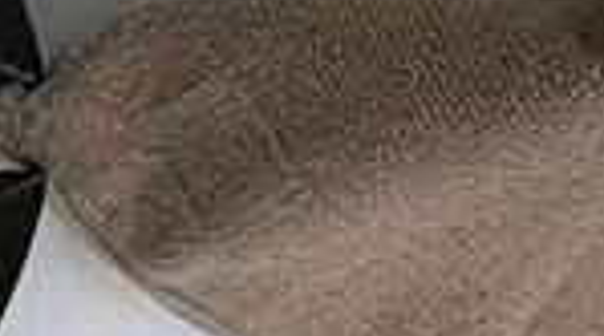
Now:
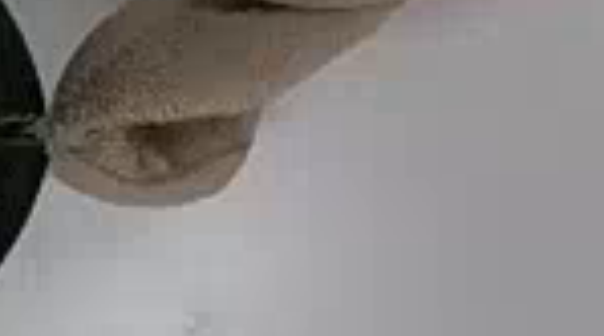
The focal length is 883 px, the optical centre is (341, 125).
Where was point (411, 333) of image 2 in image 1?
out of view
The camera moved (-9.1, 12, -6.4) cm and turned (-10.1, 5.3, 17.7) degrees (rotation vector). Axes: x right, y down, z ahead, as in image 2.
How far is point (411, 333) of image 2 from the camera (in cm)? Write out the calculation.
Same point in image 1: out of view, so can't triangulate
Estimated depth ~ 41.9 cm
